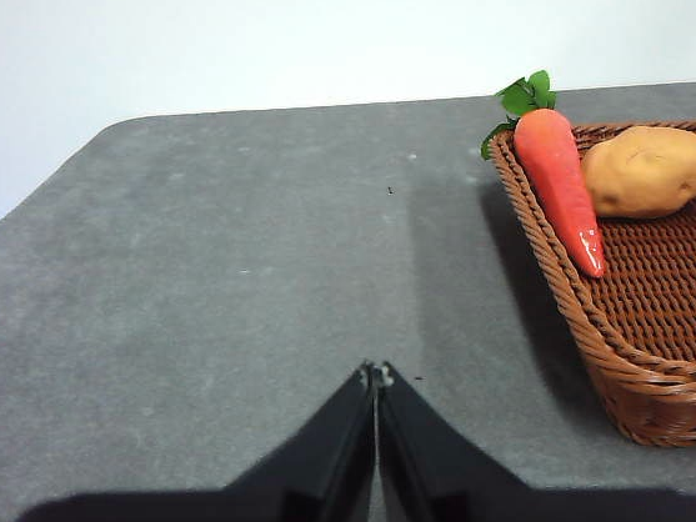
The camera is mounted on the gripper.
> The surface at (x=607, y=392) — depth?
9.4 inches.
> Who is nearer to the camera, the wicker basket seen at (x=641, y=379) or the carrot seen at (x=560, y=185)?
The wicker basket.
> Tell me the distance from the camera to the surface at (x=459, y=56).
27.2 inches.
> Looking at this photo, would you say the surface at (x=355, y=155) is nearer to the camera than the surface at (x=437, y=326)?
No.
